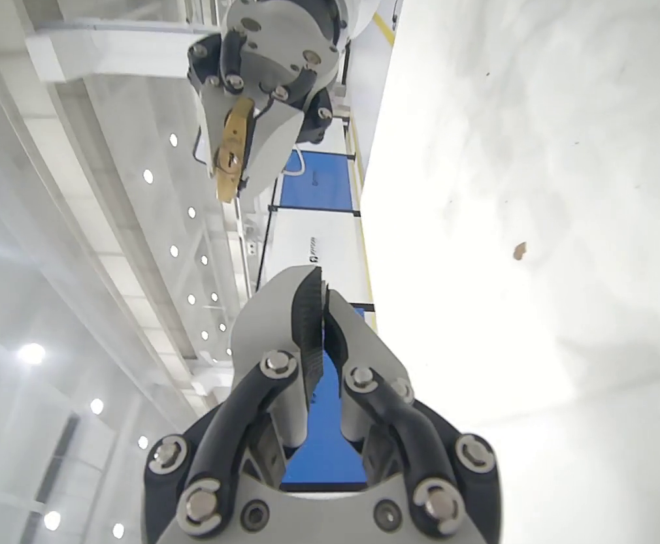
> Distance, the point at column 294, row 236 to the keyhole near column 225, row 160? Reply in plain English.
The estimated distance from the keyhole near column 225, row 160 to the point at column 294, row 236 is 10.8 feet.
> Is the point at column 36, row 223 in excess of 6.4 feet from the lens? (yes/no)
Yes.
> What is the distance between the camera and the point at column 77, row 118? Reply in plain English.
From the lens, the point at column 77, row 118 is about 11.7 feet away.
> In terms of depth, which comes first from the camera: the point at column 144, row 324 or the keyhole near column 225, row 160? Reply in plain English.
Looking at the point at column 144, row 324 and the keyhole near column 225, row 160, what sits nearer the lens is the keyhole near column 225, row 160.
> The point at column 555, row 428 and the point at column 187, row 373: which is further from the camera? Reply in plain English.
Comparing the point at column 187, row 373 and the point at column 555, row 428, the more distant object is the point at column 187, row 373.
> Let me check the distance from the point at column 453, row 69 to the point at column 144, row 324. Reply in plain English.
Measured in 3D, the distance from the point at column 453, row 69 to the point at column 144, row 324 is 18.6 feet.
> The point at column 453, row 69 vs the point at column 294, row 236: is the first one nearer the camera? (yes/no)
Yes.
